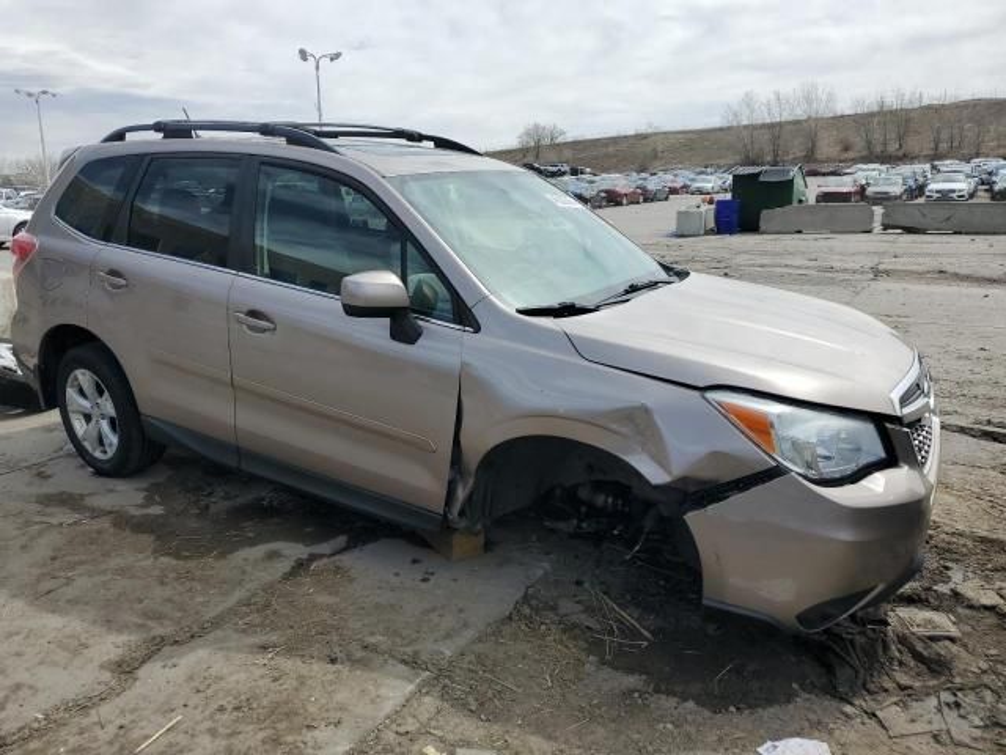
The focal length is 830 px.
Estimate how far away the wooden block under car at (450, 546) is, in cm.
368.6
